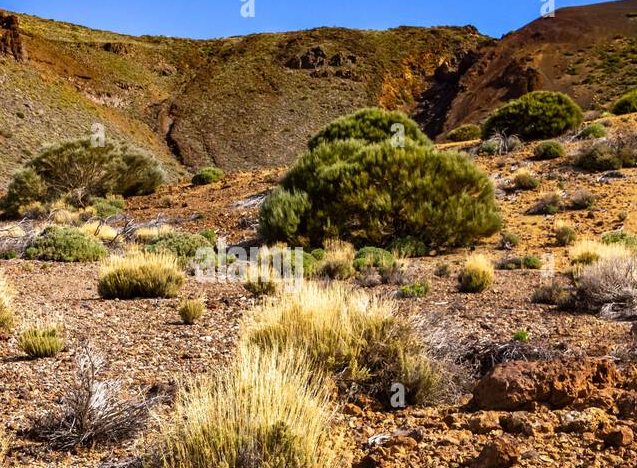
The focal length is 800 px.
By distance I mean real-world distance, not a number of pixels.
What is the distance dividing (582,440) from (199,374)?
2.70 meters

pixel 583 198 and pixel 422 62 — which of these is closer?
pixel 583 198

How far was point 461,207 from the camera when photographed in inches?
571

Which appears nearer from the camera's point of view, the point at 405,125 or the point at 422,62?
the point at 405,125

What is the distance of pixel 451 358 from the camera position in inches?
236

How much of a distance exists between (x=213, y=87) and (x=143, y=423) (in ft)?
201

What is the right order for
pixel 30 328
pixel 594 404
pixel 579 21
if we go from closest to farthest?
pixel 594 404 → pixel 30 328 → pixel 579 21

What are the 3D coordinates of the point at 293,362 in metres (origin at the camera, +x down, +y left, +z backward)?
(0.84, 0.16, -5.13)

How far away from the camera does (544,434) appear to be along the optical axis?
15.2ft

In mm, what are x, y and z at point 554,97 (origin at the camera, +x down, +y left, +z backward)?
(-3904, -6805, -24402)

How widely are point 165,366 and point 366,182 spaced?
9.30 metres

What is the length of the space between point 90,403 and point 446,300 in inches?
232

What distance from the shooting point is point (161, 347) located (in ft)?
22.4

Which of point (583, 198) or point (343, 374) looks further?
point (583, 198)

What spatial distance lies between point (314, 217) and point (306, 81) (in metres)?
51.7

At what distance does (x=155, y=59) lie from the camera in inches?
2721

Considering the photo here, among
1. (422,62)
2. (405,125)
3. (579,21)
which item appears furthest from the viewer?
(422,62)

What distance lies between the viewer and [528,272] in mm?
11939

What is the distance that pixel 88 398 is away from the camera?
449 cm

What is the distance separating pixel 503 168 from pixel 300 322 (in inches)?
596

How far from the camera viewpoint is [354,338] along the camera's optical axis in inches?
222

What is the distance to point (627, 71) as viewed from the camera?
4826 centimetres

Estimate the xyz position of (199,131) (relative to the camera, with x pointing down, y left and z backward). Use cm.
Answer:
(-736, 867, -5808)
